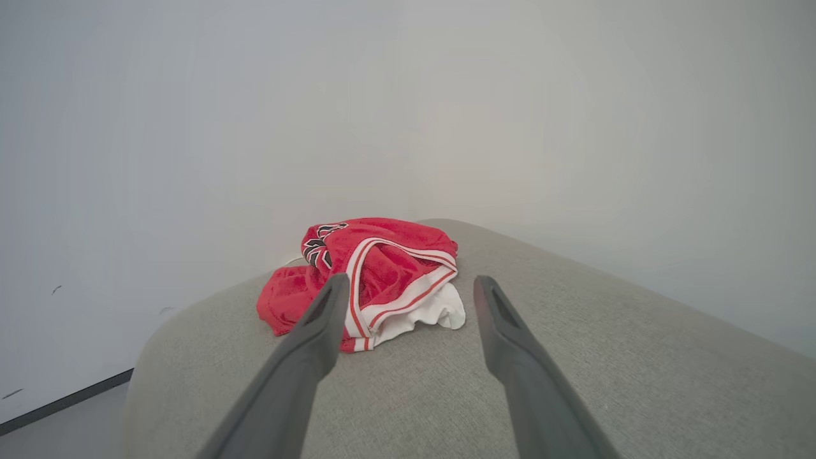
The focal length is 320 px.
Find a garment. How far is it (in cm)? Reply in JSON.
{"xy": [395, 254], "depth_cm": 33.3}
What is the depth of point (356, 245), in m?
0.343
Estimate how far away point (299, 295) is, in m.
0.341
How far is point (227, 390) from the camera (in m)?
0.277
